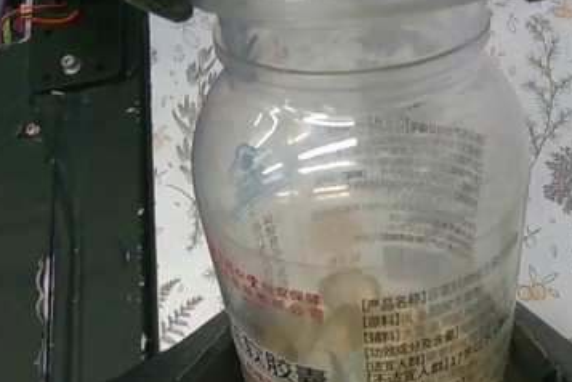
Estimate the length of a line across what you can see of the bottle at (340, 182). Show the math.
True size ≈ 4.9 cm
Opposite edges: (196, 192), (527, 170)
Size in the image = √((527 − 196)² + (192 − 170)²) = 332 px
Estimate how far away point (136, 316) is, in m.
0.388
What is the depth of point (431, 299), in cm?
8.9
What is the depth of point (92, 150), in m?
0.432
